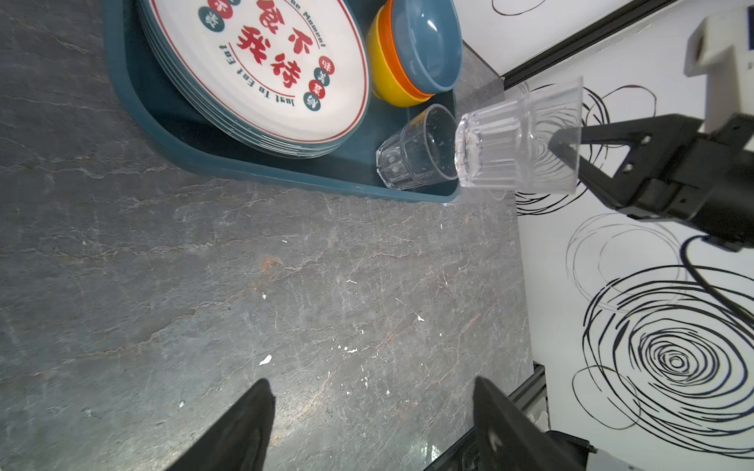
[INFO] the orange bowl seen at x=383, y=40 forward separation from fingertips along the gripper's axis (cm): 29.3
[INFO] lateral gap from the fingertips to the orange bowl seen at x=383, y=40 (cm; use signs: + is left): -1.5
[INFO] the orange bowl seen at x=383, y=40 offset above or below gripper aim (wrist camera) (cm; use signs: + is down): -14.3
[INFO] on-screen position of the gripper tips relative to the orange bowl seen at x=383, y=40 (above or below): below
